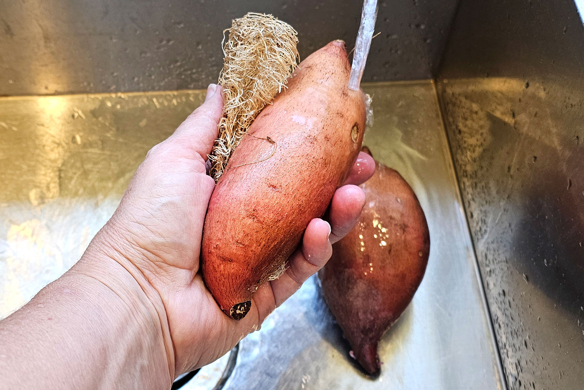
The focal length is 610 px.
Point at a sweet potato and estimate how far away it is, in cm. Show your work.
Position in the image: (281, 178)
Edge pixels: (215, 300), (344, 43)
Size in pixels = sqrt((344 - 215)^2 + (300 - 43)^2) = 288 px
Real size ≈ 16.4 cm
Distance = focal length * real size / size in pixels = 610 * 16.4 / 288 = 34.7 cm
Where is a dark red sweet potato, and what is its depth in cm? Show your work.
Position in the image: (376, 265)
Edge pixels: (355, 358), (399, 176)
Size in pixels = sqrt((399 - 355)^2 + (358 - 176)^2) = 187 px
Real size ≈ 13.8 cm
Distance = focal length * real size / size in pixels = 610 * 13.8 / 187 = 45.0 cm
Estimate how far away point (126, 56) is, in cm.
59.7
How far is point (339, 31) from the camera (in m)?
0.589
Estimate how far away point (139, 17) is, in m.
0.567
